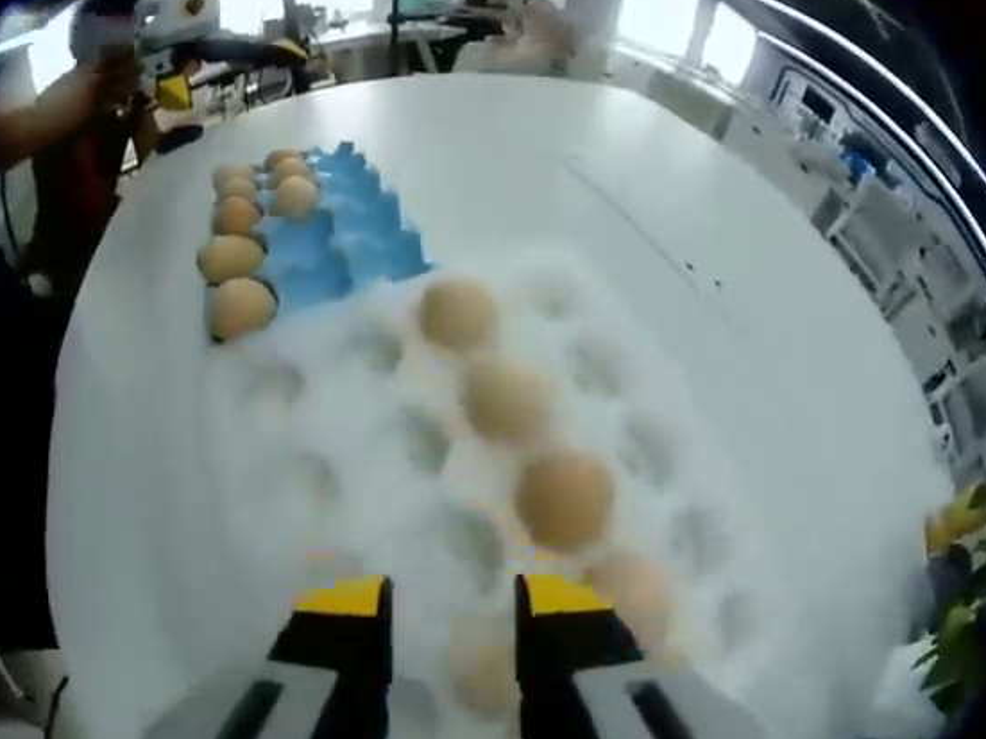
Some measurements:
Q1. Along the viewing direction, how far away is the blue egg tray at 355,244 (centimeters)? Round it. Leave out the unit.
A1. 22

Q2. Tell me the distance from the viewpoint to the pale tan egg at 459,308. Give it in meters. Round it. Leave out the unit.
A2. 0.18

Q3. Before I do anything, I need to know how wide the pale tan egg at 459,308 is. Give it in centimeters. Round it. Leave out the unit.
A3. 4

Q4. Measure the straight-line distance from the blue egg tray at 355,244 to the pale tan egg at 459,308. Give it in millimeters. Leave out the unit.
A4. 92

